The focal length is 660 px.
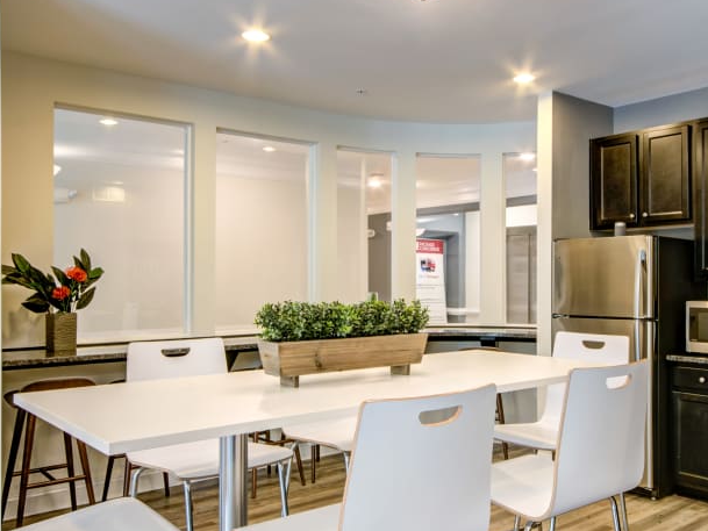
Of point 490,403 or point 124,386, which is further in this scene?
point 124,386

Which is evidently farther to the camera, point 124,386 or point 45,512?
point 45,512

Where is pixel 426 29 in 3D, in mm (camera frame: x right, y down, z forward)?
(362, -1175, 3278)

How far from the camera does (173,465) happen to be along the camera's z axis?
2.38 meters

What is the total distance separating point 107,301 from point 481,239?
110 inches

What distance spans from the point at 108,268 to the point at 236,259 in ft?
2.77

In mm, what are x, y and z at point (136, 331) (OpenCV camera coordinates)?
(-1353, 415, 4291)

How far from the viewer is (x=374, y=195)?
212 inches

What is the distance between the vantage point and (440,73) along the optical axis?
13.1 ft

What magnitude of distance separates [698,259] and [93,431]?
3.70m

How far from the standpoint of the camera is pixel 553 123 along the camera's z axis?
14.1ft

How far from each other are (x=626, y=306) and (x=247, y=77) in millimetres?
2691

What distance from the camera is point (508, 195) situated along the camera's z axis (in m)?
5.62

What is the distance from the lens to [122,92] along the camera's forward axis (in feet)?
13.8

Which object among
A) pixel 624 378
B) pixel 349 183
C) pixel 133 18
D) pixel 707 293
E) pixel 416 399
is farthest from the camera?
pixel 349 183

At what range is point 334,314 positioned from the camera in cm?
201

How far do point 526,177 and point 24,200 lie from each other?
12.4 ft

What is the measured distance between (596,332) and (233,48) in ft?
8.71

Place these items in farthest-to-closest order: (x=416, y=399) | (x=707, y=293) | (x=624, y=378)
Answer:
(x=707, y=293) > (x=624, y=378) > (x=416, y=399)

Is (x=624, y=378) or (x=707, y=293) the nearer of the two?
(x=624, y=378)

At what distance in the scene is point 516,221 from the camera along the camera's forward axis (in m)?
5.52

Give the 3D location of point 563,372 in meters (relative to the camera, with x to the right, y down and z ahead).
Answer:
(0.69, 0.35, 2.13)

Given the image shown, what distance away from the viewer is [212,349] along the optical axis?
2.88 m
